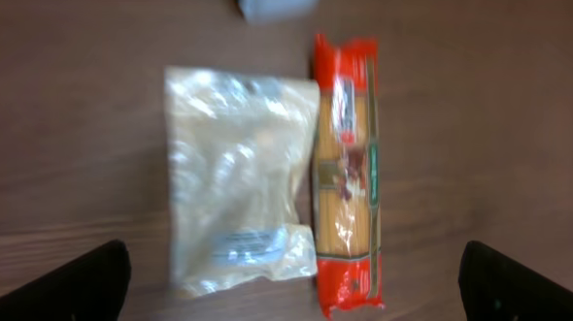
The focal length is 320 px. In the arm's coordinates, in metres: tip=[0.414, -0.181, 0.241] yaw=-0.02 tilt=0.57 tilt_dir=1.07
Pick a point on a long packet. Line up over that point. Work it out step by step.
Long packet: pixel (345, 174)
Where the gripper would land: (222, 189)
Gap right in the image ≈ 0.129 m
Gap up in the image ≈ 0.016 m
Image right, in the arm's axes = (cos(yaw), sin(yaw)) = (cos(-0.02), sin(-0.02)) = (1.000, -0.020)
Image up, in the arm's axes = (-sin(yaw), cos(yaw)) = (0.020, 1.000)
Move = gap right × image right + gap up × image up = 0.129 × (1.000, -0.020) + 0.016 × (0.020, 1.000) = (0.129, 0.013) m
Goal = tip + move = (0.414, -0.181) + (0.129, 0.013) = (0.543, -0.168) m
Distance to move = √(0.129² + 0.013²) = 0.130 m
Already lined up (within 0.02 m)? 0.130 ≥ 0.02, so no
